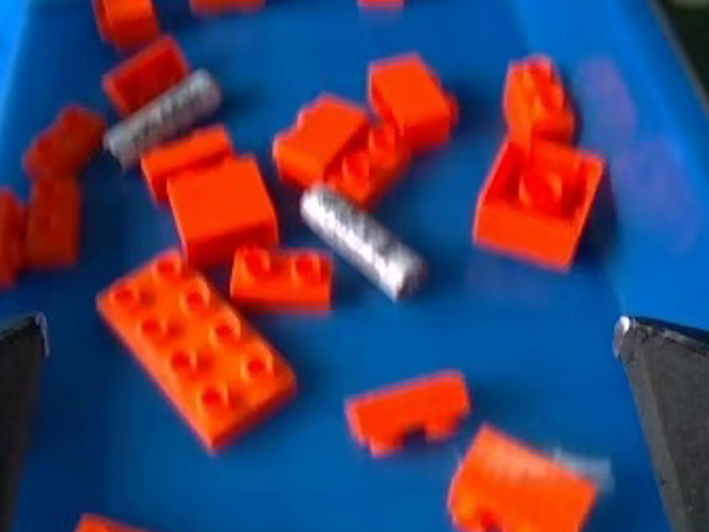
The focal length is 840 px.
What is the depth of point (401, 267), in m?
0.24
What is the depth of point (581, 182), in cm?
24.1
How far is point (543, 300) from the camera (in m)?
0.24
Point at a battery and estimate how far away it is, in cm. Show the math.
Pixel: (345, 224)
Opposite edges: (304, 192), (416, 286)
Apparent size = sqrt((416 - 304)**2 + (286 - 192)**2) = 146 px
True size ~ 4.6 cm
Distance from the camera = focal length * true size / apparent size = 840 * 4.6 / 146 = 26.5 cm
